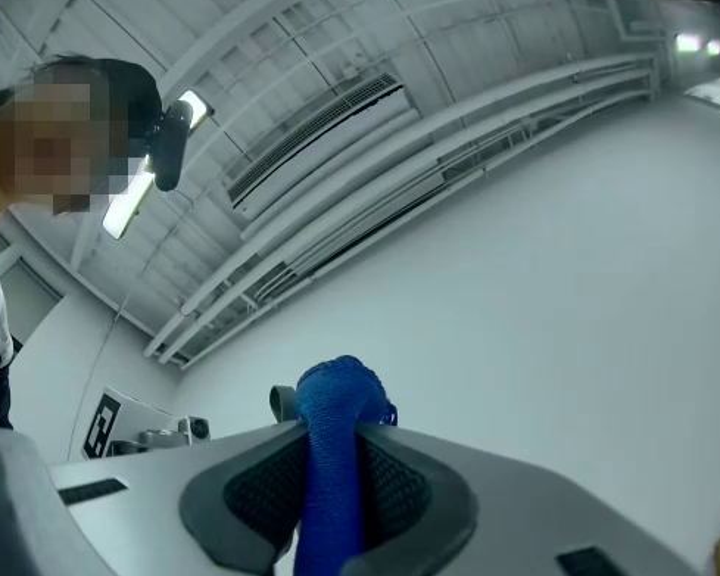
Say the depth of the spot at pixel column 152, row 382. [meters]
I'd say 1.63 m.

Say the depth of the spot at pixel column 214, row 389. [meters]
I'd say 1.41 m.

Say the depth of the spot at pixel column 271, row 142. [meters]
I'd say 1.33 m.

Say the depth of the spot at pixel column 139, row 377. [meters]
I'd say 1.52 m.

Say the depth of the spot at pixel column 152, row 379. [meters]
I'd say 1.65 m.

Say the depth of the spot at pixel column 223, row 267. [meters]
I'd say 1.41 m.

Tell me the distance from the viewpoint to the spot at pixel column 435, row 246. [meters]
Its depth is about 1.20 m.

